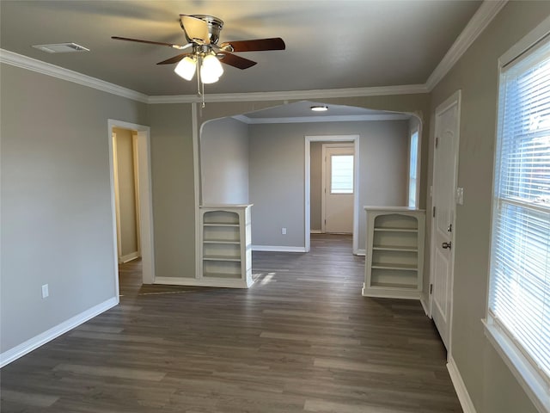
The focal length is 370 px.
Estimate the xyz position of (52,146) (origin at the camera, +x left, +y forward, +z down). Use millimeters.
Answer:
(2002, 3363, -538)

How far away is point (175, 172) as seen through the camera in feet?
15.9

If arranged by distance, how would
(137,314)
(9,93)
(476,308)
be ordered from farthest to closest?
(137,314), (9,93), (476,308)

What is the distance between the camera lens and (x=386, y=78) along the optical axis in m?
3.81

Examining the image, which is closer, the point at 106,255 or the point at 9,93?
the point at 9,93

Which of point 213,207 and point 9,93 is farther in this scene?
point 213,207

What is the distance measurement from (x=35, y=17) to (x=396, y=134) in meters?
5.48

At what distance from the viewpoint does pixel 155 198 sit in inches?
193

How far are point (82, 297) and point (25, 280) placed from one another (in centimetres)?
74

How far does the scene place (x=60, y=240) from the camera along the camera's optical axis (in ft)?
11.4

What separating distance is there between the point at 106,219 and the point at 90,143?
0.85 metres

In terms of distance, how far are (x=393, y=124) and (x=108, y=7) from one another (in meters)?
5.25

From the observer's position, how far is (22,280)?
10.1ft

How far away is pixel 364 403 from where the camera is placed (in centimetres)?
243

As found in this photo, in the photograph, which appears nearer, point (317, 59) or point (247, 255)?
point (317, 59)

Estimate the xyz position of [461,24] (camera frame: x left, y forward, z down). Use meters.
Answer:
(-1.18, 2.35, -1.14)

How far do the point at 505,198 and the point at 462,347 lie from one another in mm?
1184

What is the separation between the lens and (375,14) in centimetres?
220

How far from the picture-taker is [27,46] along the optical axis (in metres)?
2.76

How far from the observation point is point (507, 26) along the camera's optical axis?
1813 mm

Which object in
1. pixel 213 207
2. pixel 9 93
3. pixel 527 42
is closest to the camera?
pixel 527 42

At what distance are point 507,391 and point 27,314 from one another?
3.45 m

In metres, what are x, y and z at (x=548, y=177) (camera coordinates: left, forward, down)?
(-1.03, 1.41, -0.11)
